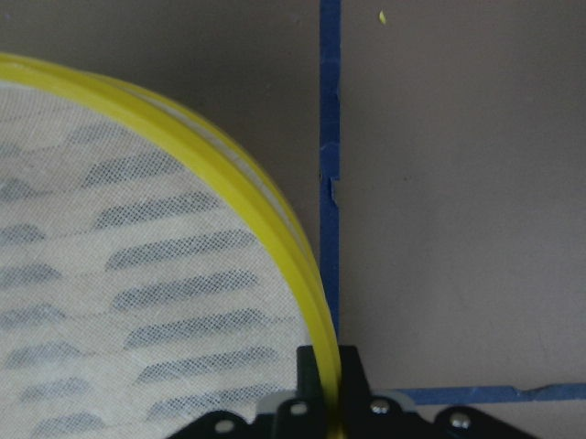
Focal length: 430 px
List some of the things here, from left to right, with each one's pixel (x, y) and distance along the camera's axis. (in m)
- blue tape strip: [329, 63]; 0.202 m
- blue tape strip: [484, 394]; 0.229 m

